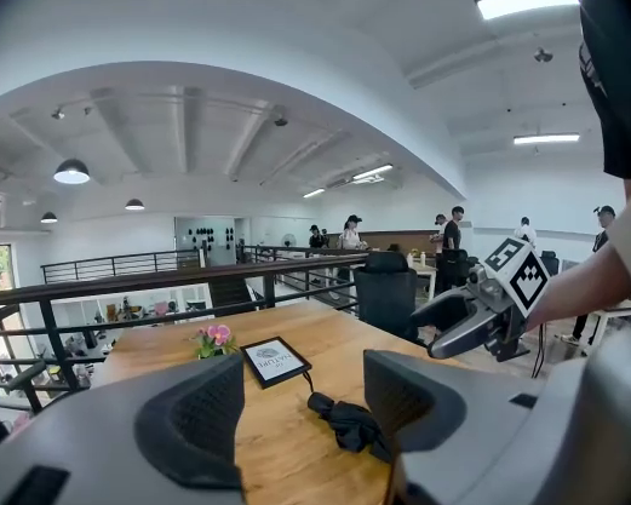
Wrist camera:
closer to viewer the umbrella near [351, 424] vs point [191, 327]:
The umbrella near [351, 424].
point [339, 344] camera range:
58.8 cm.
point [219, 338] z distance from camera:
38.4 cm.
